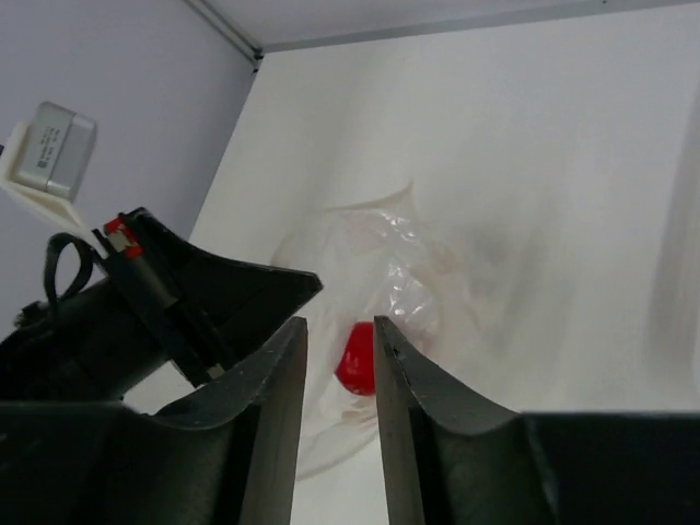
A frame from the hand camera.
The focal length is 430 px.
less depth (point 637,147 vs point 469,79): Point 637,147.
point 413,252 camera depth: 51cm.
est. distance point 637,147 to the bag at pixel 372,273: 31cm.
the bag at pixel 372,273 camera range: 53cm.
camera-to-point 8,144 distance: 19cm.
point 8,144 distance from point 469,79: 50cm.
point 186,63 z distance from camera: 78cm.
